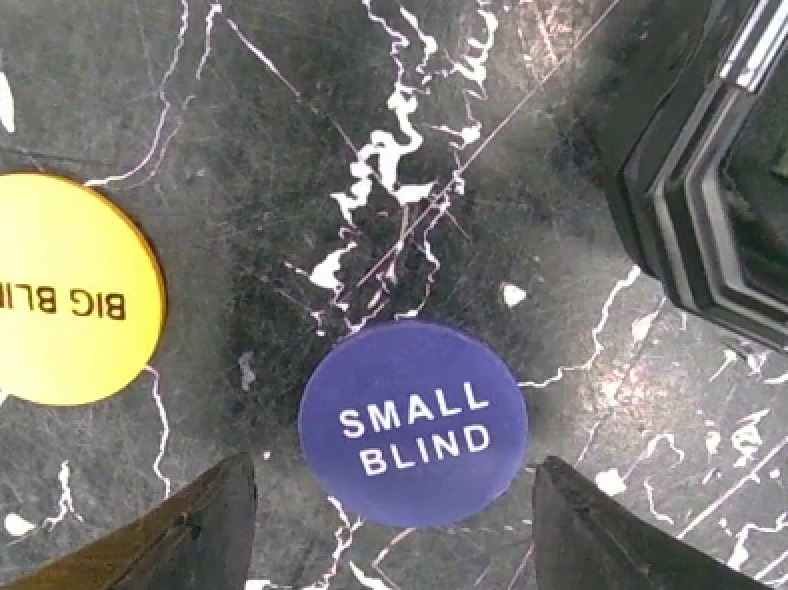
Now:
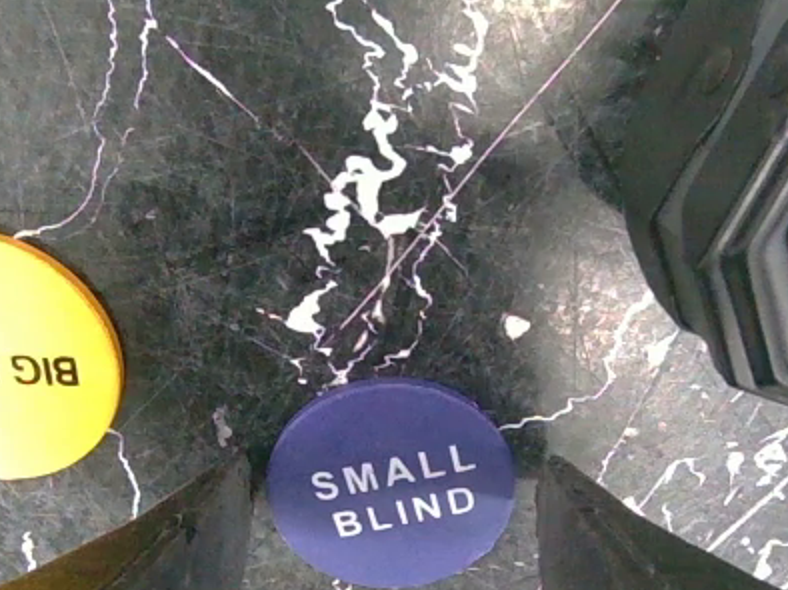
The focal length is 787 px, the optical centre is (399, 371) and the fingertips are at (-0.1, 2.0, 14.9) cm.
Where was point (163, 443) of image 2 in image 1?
[192, 383]
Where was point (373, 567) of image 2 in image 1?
[394, 505]
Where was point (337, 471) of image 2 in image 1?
[362, 408]
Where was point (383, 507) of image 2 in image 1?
[405, 444]
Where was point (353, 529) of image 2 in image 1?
[378, 466]
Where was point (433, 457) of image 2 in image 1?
[449, 394]
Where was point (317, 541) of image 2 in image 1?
[344, 479]
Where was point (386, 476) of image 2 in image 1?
[407, 413]
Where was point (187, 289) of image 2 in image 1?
[226, 240]
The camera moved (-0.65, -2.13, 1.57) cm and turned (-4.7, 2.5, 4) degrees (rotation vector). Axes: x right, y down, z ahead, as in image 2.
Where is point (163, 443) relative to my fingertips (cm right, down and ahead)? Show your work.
In image 1: (192, 383)
Lens distortion: small
Without the rotation = (192, 383) rotated by (4.7, -2.5, -4) degrees = (154, 334)
Shift in y = 334 - 443 = -109 px
Pixels from centre = 334 - 371 = -37 px
Depth = (focal length * move down - pixels from centre * move ahead) / shift = (787 * (-2.13) - (-37) * 1.57) / (-109) = (-1676.31 - (-58.09)) / (-109) = -1618.22 / (-109) = 14.8 cm
Right of the camera = (x - centre x) * depth / focal length = (163 - 399) * 14.8 / 787 = -4.4 cm
Down from the camera = (y - centre y) * depth / focal length = (443 - 371) * 14.8 / 787 = 1.4 cm
From the fingertips = (right, down, depth) - fingertips = (-4.4, 1.4, 14.8) - (-0.1, 2.0, 14.9) = (-4.3, -0.6, -0.1) cm
Would closing now pinch that exact spot? maybe
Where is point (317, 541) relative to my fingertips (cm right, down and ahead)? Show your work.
In image 1: (344, 479)
Lens distortion: small
Without the rotation = (344, 479) rotated by (4.7, -2.5, -4) degrees = (315, 419)
Shift in y = 419 - 541 = -122 px
Pixels from centre = 419 - 371 = 48 px
Depth = (focal length * move down - pixels from centre * move ahead) / shift = (787 * (-2.13) - 48 * 1.57) / (-122) = (-1676.31 - 75.36) / (-122) = -1751.67 / (-122) = 14.4 cm
Right of the camera = (x - centre x) * depth / focal length = (317 - 399) * 14.4 / 787 = -1.5 cm
Down from the camera = (y - centre y) * depth / focal length = (541 - 371) * 14.4 / 787 = 3.1 cm
From the fingertips = (right, down, depth) - fingertips = (-1.5, 3.1, 14.4) - (-0.1, 2.0, 14.9) = (-1.4, 1.1, -0.5) cm
Would closing now pinch that exact spot? yes
